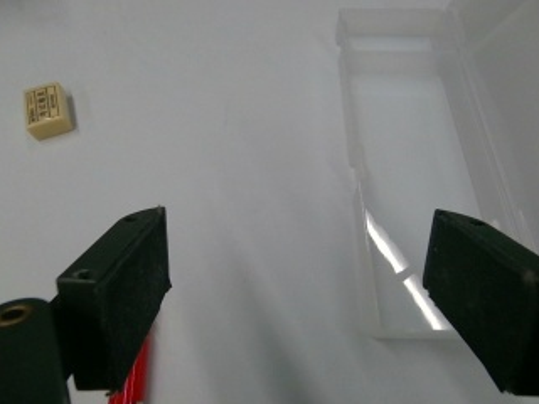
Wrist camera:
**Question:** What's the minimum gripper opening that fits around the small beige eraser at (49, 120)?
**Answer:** In reality, the small beige eraser at (49, 120) is 2.4 centimetres wide.

